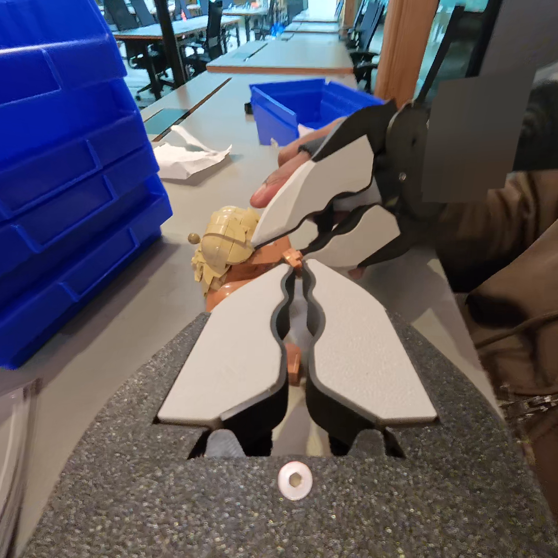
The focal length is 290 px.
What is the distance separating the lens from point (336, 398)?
6.6 centimetres

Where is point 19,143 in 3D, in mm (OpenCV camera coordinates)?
(-158, -83, 190)

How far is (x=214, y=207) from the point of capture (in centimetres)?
39.6

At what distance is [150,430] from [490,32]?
874mm

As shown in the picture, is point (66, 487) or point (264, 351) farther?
point (264, 351)

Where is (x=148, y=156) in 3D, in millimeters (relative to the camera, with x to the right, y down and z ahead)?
(-122, -117, 284)

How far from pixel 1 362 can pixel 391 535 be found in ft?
0.846

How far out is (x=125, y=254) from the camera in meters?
0.281

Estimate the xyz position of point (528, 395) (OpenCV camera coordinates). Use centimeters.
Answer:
(18.5, 8.6, 19.6)

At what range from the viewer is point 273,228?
6.09 inches

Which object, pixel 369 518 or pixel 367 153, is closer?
pixel 369 518

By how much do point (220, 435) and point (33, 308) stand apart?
222mm

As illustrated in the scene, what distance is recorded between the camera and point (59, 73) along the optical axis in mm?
200

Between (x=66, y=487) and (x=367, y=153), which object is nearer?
(x=66, y=487)

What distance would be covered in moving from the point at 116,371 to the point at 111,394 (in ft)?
0.059

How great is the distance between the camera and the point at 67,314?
0.839ft

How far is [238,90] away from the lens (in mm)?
1218

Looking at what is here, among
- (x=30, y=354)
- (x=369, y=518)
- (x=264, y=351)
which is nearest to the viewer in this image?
(x=369, y=518)

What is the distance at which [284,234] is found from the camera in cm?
15.5

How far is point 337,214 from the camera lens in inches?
8.36

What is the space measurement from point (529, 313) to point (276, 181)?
230 millimetres

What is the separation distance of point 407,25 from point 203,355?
1.706 m

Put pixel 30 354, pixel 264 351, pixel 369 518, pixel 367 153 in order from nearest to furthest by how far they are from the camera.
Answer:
pixel 369 518
pixel 264 351
pixel 367 153
pixel 30 354
